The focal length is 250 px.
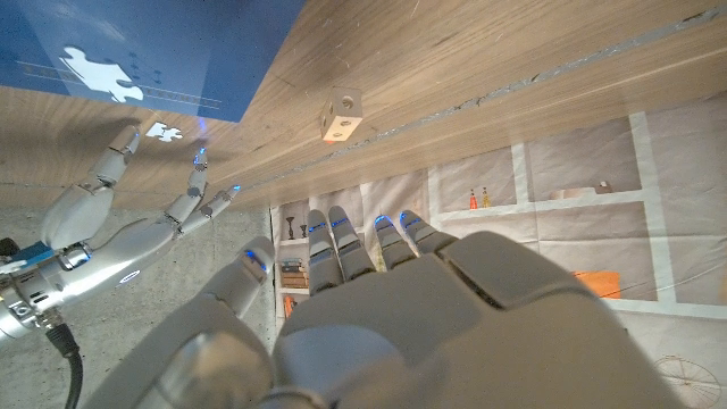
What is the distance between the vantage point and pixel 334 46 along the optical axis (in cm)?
20.2

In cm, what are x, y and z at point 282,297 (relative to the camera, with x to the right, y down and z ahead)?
(-27.8, 29.3, 93.7)

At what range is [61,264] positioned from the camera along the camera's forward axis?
0.246 metres

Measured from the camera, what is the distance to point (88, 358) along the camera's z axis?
63.0cm

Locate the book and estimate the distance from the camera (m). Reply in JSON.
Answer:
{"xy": [170, 46], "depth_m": 0.158}

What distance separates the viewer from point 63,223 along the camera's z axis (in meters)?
0.235

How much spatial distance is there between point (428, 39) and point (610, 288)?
47.9 cm

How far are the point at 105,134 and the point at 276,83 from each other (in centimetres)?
22.7

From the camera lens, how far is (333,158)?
0.467 metres

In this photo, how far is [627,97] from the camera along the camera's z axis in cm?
34.4

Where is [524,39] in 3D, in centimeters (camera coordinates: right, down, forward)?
(14.2, -13.5, 21.8)

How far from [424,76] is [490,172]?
1.139 ft

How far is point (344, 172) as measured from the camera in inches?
22.49

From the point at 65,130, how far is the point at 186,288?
62.0 centimetres

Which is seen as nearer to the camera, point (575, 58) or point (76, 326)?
point (575, 58)

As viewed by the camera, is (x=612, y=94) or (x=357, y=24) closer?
(x=357, y=24)

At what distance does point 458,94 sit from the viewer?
29.6 cm

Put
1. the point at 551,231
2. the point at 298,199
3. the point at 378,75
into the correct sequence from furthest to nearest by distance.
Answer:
1. the point at 298,199
2. the point at 551,231
3. the point at 378,75
